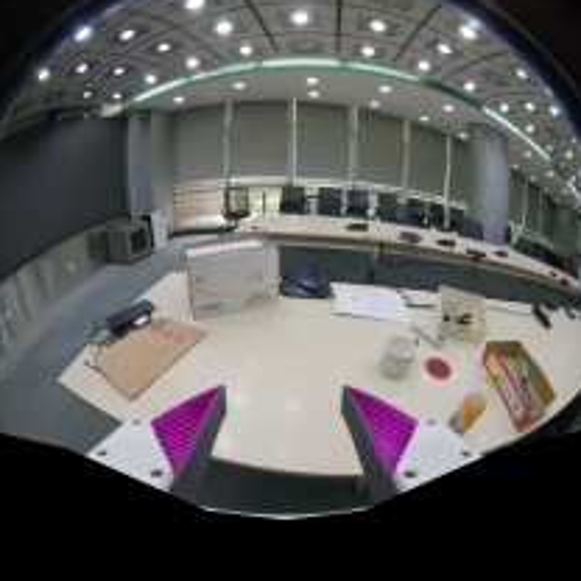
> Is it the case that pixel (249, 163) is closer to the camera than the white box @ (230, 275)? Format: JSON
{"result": false}
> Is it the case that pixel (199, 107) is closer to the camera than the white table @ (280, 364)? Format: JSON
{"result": false}
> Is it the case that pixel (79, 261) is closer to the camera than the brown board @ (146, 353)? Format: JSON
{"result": false}
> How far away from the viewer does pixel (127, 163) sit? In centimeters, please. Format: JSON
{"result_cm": 316.5}
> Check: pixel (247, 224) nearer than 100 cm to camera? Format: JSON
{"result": false}
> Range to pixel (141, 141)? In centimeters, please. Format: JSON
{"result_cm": 329.2}
